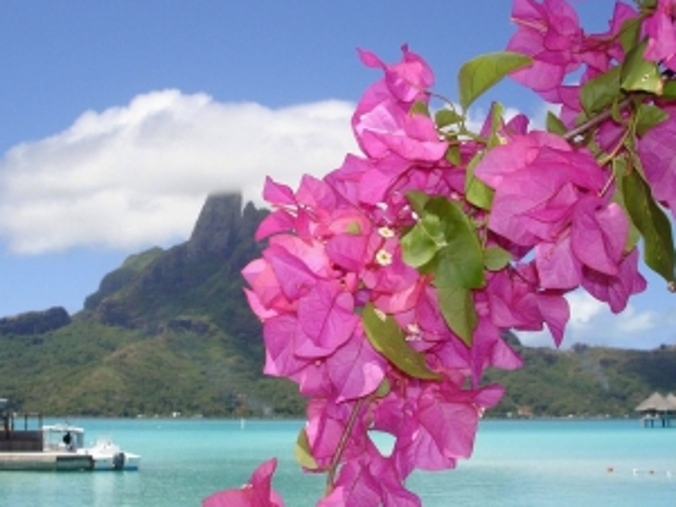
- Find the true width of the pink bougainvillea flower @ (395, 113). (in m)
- 0.033m wide.
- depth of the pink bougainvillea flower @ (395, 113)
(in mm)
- The camera is 671mm from the pink bougainvillea flower @ (395, 113).
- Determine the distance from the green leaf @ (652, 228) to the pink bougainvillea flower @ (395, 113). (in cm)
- It's about 12.2cm.
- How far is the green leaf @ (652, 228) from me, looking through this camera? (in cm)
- Roughly 66.8cm from the viewpoint.
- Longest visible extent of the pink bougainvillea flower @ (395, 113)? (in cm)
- 4.8cm.
